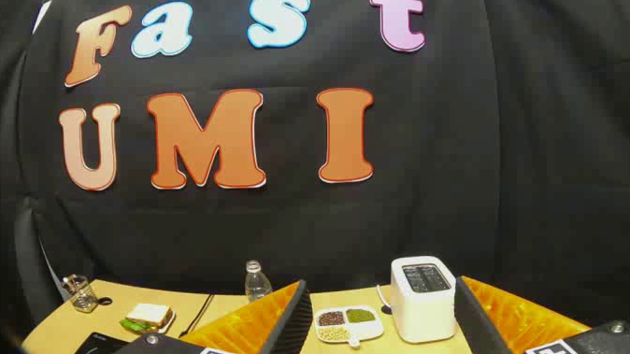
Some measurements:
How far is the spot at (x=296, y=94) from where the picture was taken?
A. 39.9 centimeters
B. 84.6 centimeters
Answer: B
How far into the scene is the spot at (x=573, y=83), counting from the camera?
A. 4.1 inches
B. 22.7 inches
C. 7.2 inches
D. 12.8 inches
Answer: B
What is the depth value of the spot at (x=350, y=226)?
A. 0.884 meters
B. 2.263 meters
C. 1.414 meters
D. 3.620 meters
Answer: A
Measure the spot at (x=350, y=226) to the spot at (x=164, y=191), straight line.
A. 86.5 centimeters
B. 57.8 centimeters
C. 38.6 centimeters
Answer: B
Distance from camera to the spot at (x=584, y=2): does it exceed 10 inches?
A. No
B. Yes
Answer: B
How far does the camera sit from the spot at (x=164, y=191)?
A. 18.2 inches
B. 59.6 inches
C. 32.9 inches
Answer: C
